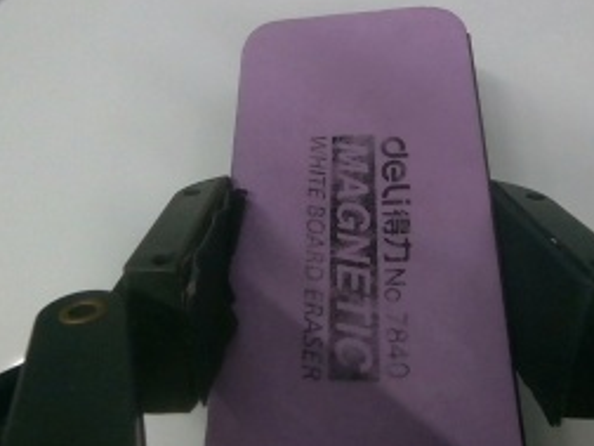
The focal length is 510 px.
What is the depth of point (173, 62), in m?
0.157
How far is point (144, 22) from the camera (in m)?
0.166
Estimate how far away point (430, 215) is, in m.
0.084
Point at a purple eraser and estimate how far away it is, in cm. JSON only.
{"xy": [364, 388], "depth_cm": 7.6}
